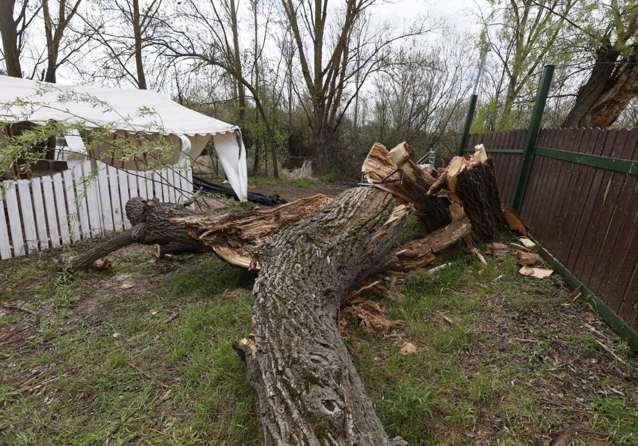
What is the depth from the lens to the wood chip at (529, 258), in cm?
345.5
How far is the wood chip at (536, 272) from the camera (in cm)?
325.0
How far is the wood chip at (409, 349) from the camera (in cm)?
228.3
